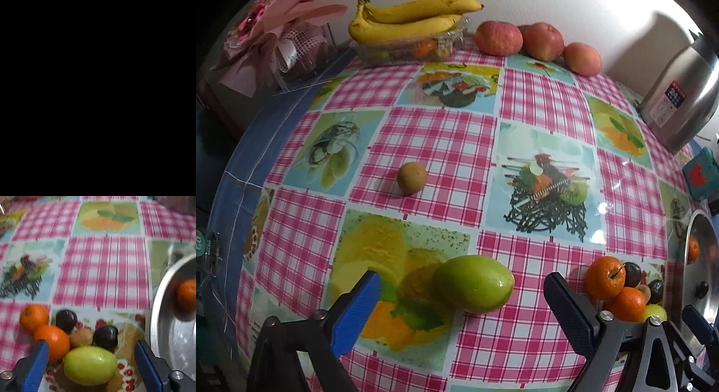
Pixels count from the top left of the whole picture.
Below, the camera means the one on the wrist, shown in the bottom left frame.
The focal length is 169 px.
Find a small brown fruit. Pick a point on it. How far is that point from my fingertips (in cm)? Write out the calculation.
Where the fingertips would meet: at (91, 345), depth ≈ 12.9 cm
Small brown fruit: at (81, 337), depth ≈ 16.9 cm
Ahead = object depth − fingertip depth = 16.9 − 12.9 = 4.0 cm
Right of the fingertips ≈ -1.0 cm
Down from the fingertips ≈ 0.2 cm
Total distance = √(ahead² + right² + down²) = √(4.0² + (-1.0)² + 0.2²) = 4.1 cm
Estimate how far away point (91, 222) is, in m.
0.276
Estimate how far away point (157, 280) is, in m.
0.207
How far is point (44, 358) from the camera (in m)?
0.108
